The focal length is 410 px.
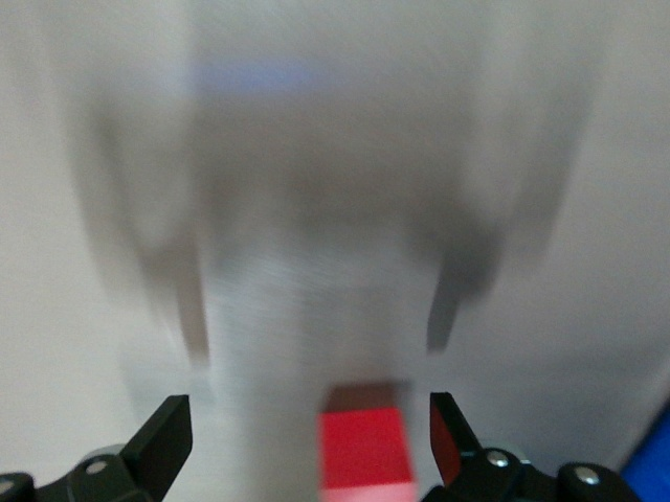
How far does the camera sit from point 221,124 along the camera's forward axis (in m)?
0.116

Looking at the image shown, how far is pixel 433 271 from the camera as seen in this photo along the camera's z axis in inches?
5.77

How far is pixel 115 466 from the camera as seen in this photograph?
0.103 m

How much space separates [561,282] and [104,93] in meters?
0.165

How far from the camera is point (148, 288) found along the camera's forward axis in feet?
0.461

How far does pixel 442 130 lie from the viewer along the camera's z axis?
12.1cm

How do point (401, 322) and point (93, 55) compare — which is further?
point (401, 322)

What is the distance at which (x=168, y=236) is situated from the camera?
0.131m

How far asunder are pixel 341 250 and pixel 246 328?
4.8cm

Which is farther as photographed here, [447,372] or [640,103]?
[447,372]

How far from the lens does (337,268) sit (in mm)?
142

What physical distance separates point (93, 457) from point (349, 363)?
9.2 cm

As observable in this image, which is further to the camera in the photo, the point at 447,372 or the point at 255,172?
the point at 447,372

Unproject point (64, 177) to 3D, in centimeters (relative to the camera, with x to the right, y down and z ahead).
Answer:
(-8.1, -2.2, 11.9)

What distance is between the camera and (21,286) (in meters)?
0.136

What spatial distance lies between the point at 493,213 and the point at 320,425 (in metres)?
0.115

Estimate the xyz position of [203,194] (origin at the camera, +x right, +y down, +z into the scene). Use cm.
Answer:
(-4.2, -1.8, 12.5)
